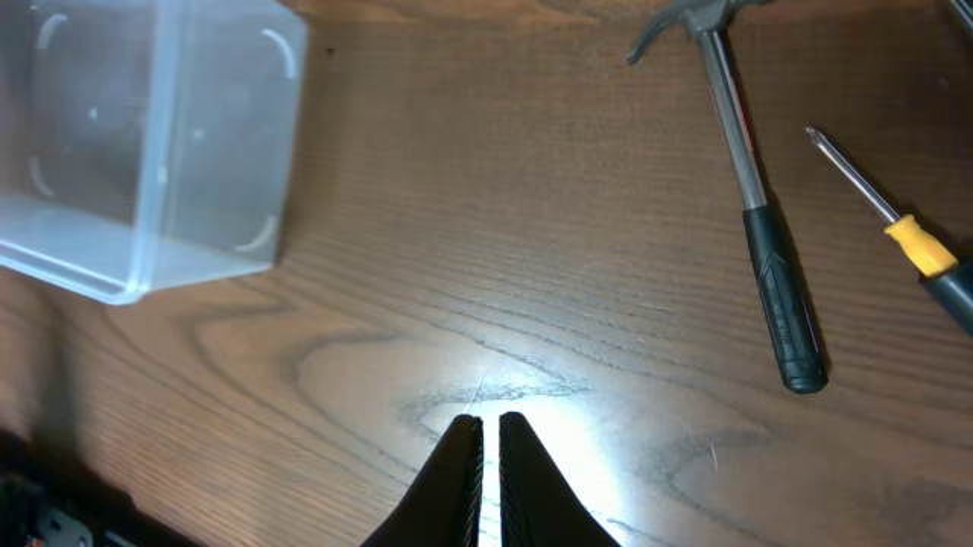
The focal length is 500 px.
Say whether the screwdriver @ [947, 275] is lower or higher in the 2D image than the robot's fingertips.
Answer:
The screwdriver @ [947, 275] is higher in the 2D image.
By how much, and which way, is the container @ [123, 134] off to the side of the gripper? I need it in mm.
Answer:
Looks like 275 mm to the left.
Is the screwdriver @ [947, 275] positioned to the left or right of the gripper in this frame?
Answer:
Right, judging by the image.
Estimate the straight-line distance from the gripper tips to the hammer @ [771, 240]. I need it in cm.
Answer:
17.6 cm.
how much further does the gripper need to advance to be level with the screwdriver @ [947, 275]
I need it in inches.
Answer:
It's 3.8 in.
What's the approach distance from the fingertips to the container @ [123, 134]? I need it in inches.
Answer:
Around 12.1 in to go.
